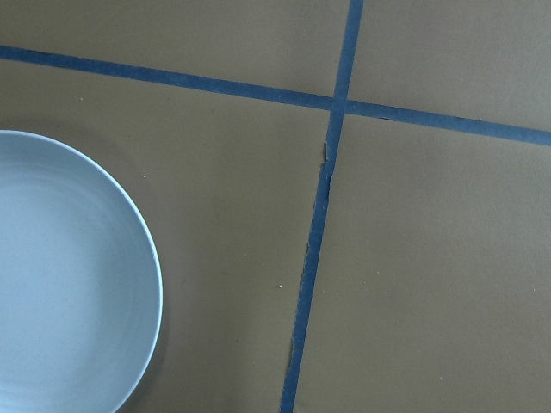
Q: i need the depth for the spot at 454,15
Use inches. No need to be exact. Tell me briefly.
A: Looks like 11 inches.
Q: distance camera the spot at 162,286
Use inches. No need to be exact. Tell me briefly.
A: Depth: 12 inches.
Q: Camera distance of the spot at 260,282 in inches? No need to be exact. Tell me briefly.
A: About 12 inches.
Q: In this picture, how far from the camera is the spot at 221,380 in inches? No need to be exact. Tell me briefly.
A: Somewhere near 12 inches.
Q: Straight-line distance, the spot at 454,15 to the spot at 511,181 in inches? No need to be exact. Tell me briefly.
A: Roughly 5 inches.
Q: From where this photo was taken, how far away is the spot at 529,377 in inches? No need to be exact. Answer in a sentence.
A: I'd say 12 inches.
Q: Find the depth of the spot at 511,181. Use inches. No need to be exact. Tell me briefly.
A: Estimated at 11 inches.
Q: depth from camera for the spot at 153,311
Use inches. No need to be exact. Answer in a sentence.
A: It's roughly 11 inches from the lens.
